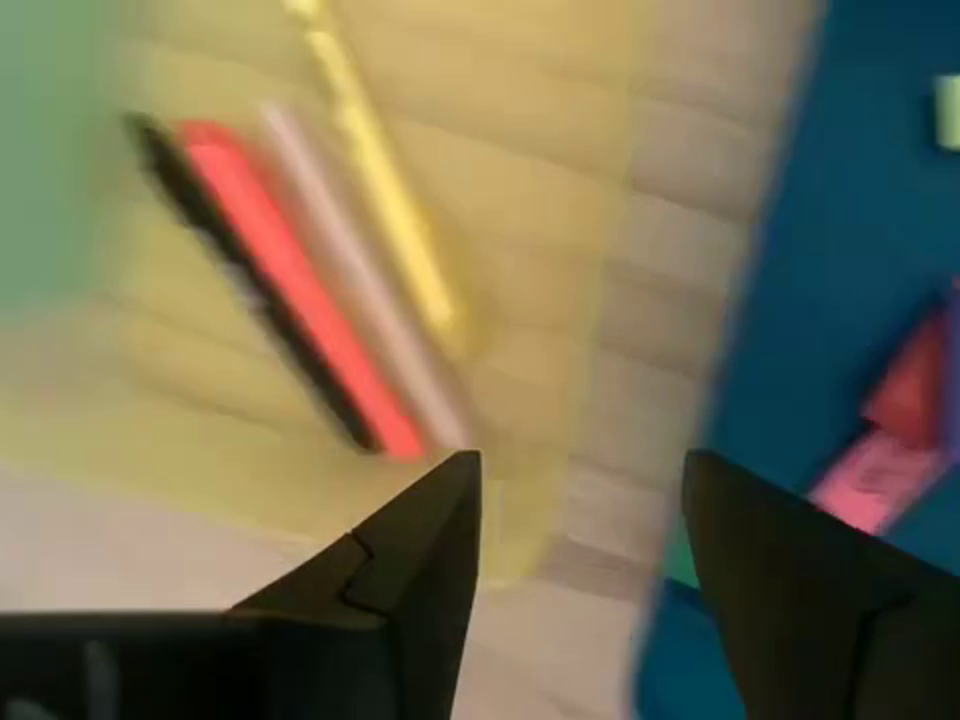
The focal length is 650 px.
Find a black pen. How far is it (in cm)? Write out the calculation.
Pixel: (197, 207)
Edges: (131, 114), (368, 451)
Apparent span = sqrt((368 - 131)^2 + (451 - 114)^2) = 412 px
True span: about 14.9 cm
Distance from the camera = focal length * true span / apparent span = 650 * 14.9 / 412 = 23.5 cm
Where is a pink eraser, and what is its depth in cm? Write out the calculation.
Pixel: (885, 471)
Edges: (849, 450), (907, 508)
Apparent span = sqrt((907 - 849)^2 + (508 - 450)^2) = 82 px
True span: about 2.4 cm
Distance from the camera = focal length * true span / apparent span = 650 * 2.4 / 82 = 19.0 cm
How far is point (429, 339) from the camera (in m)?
0.223
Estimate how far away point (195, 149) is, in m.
0.221
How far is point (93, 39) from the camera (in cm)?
22.9
